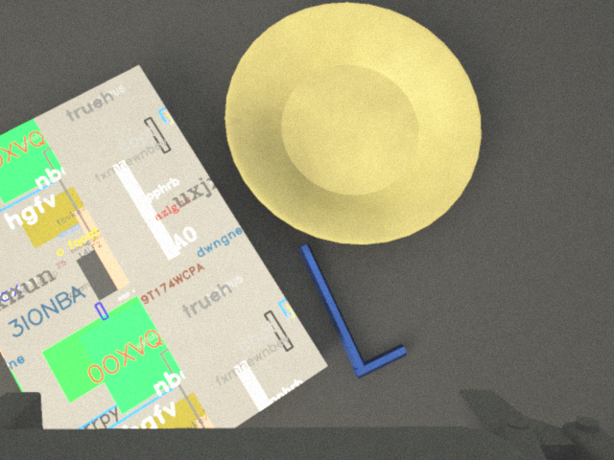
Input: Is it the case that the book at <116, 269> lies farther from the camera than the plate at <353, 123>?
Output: no
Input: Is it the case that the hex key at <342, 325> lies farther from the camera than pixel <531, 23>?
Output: no
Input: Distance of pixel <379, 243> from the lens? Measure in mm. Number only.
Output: 357
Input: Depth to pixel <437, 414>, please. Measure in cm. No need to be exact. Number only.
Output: 34
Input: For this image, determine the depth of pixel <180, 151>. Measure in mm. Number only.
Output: 334
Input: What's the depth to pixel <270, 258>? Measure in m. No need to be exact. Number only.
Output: 0.35
